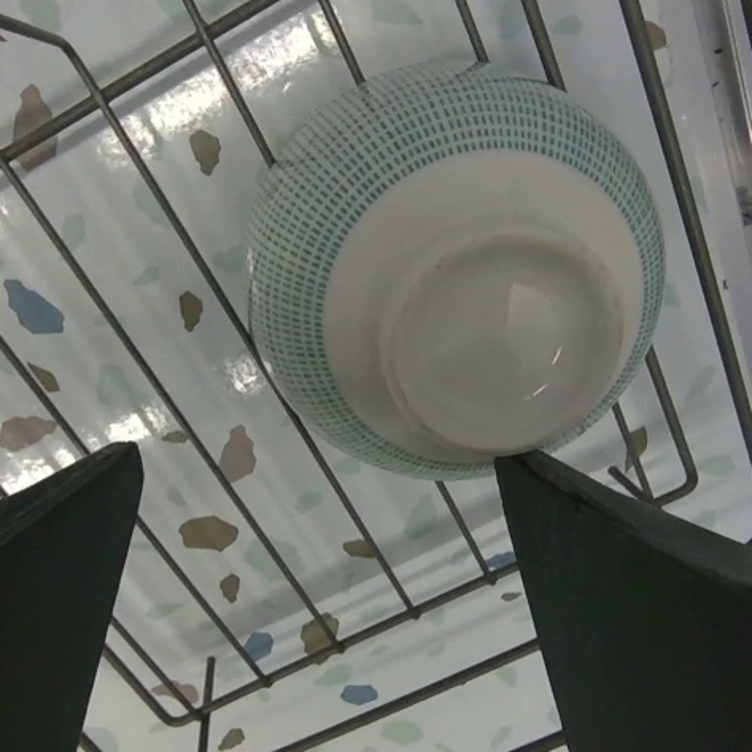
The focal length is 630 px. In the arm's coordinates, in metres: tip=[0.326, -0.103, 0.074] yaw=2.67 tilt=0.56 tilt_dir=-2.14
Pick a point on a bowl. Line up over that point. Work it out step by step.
Bowl: pixel (457, 258)
Going straight down, the gripper lands at: (307, 372)
Offset right in the picture ≈ 0.024 m
Offset up in the picture ≈ 0.049 m
Picture right, in the arm's axes = (cos(yaw), sin(yaw)) = (cos(2.67), sin(2.67)) = (-0.891, 0.454)
Picture up, in the arm's axes = (-sin(yaw), cos(yaw)) = (-0.454, -0.891)
Move = offset right × picture right + offset up × picture up = 0.024 × (-0.891, 0.454) + 0.049 × (-0.454, -0.891) = (-0.044, -0.033) m
New position = tip + move = (0.326, -0.103) + (-0.044, -0.033) = (0.282, -0.136) m
Distance to move = √((-0.044)² + (-0.033)²) = 0.055 m
Lined up before the move (within 0.02 m)? 0.055 ≥ 0.02, so no
